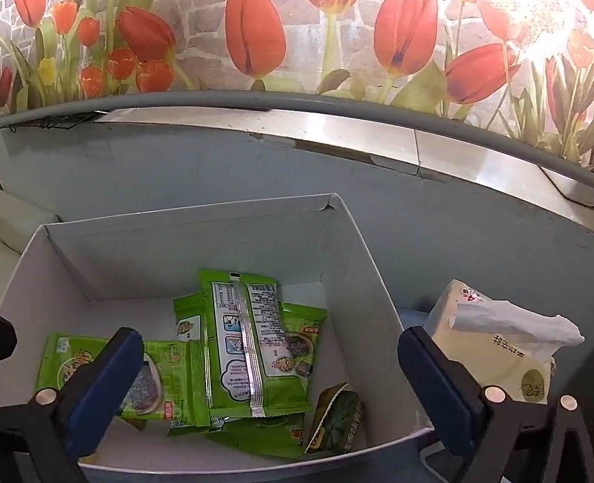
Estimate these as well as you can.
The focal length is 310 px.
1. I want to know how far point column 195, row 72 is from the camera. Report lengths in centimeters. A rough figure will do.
28 centimeters
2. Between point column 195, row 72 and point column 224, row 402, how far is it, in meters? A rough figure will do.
0.32 meters
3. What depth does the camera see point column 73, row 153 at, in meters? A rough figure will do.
0.45 meters
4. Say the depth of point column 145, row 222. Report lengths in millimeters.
241 millimeters
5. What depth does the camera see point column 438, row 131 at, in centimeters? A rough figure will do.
27 centimeters
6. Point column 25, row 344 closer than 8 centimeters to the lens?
No
